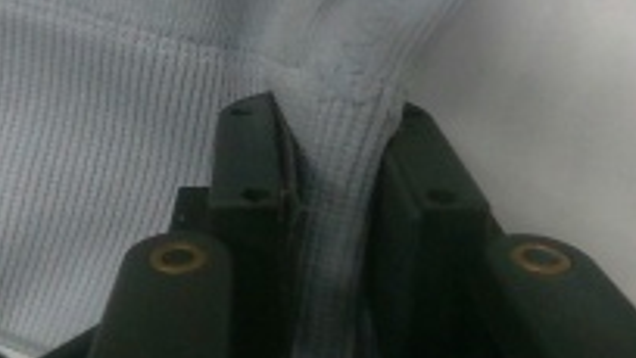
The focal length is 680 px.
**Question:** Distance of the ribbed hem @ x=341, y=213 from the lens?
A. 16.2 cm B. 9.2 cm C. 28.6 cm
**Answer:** B. 9.2 cm

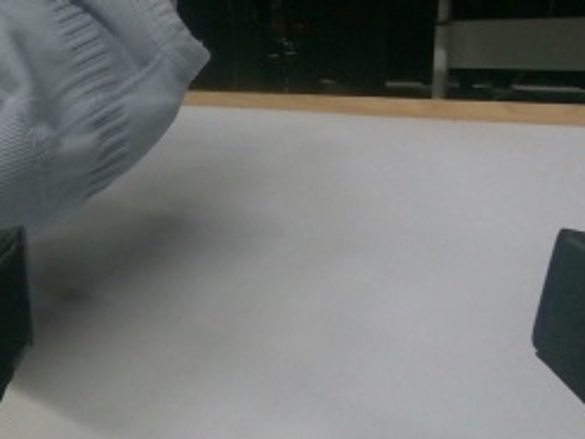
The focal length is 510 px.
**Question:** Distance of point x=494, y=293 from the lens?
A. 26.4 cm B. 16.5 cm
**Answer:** A. 26.4 cm

